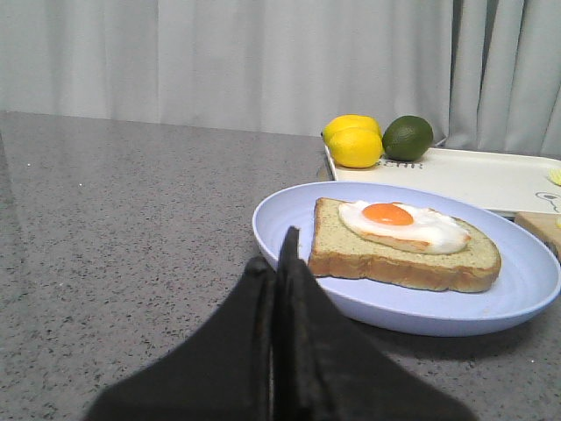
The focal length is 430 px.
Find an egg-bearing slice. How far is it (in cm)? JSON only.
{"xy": [404, 227], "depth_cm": 32.9}
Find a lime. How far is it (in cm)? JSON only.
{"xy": [408, 138], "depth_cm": 62.2}
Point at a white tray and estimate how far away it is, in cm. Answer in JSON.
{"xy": [507, 184], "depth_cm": 58.1}
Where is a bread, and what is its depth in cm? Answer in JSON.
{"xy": [339, 254], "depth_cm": 30.4}
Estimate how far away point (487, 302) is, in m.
0.296
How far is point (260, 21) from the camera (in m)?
0.719
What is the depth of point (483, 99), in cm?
76.9
